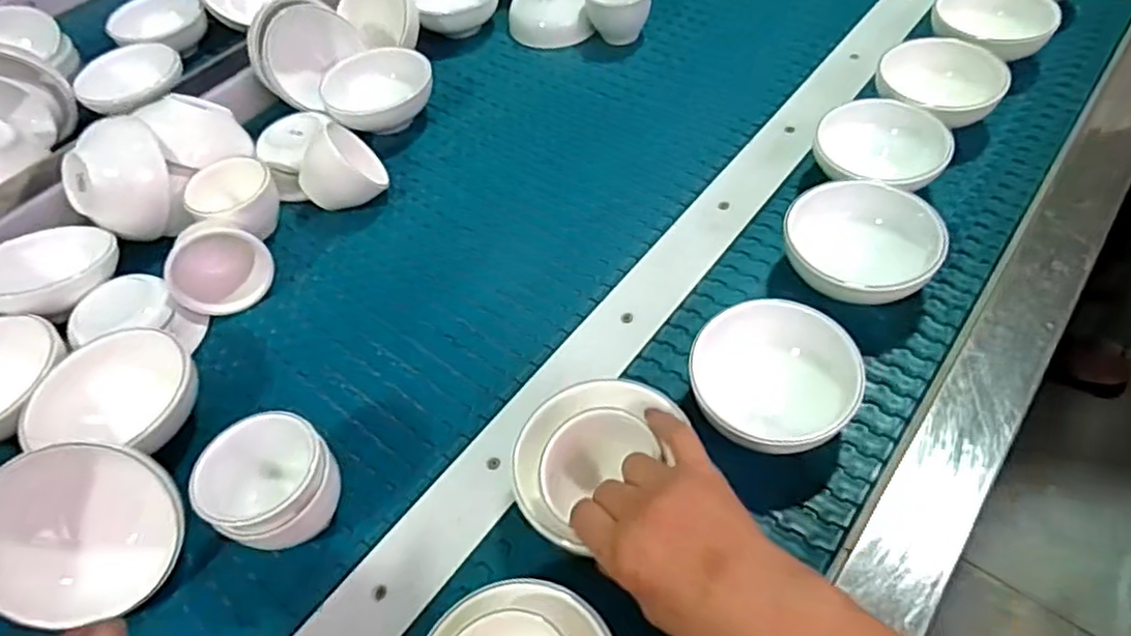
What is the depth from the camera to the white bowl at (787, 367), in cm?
47.6
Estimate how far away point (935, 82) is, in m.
0.645
